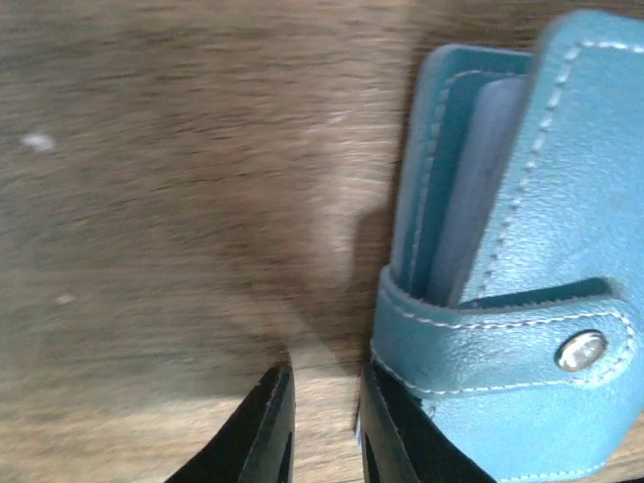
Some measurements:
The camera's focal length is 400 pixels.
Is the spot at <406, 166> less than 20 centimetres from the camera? Yes.
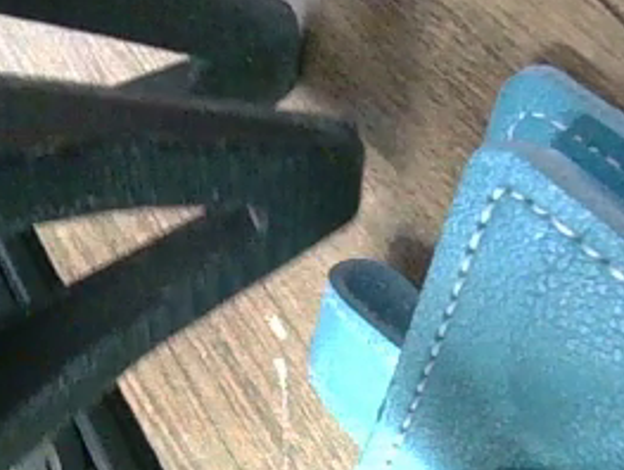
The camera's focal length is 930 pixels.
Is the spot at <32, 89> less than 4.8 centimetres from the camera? No.
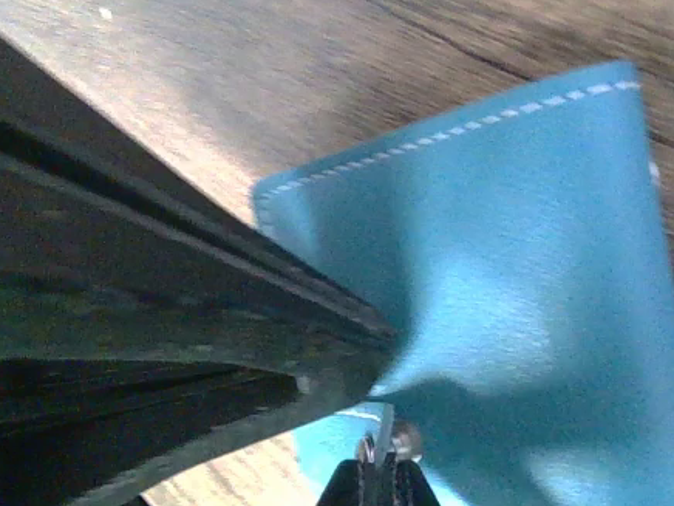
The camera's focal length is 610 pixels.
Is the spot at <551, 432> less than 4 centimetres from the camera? No.
